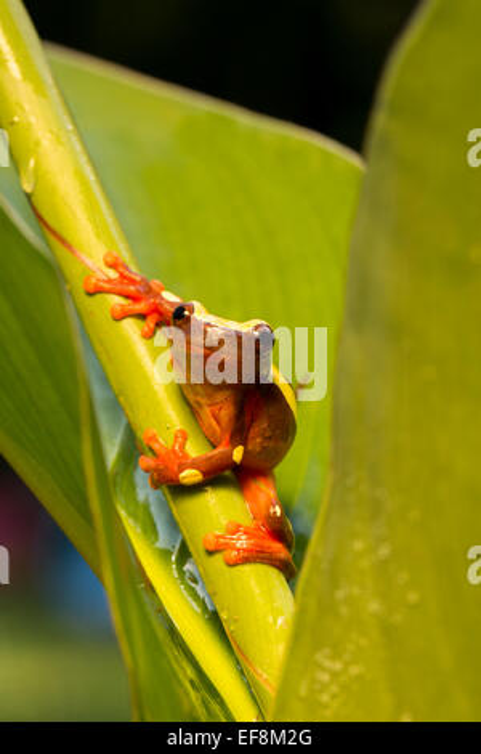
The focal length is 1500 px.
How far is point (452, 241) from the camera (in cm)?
8.0
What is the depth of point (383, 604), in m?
0.087
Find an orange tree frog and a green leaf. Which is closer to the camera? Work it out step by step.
Orange tree frog: at (215, 408), depth ≈ 12.0 cm
Green leaf: at (225, 217), depth ≈ 15.3 cm
Compare the depths: 12.0 < 15.3
Closer: orange tree frog
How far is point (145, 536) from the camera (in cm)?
11.4
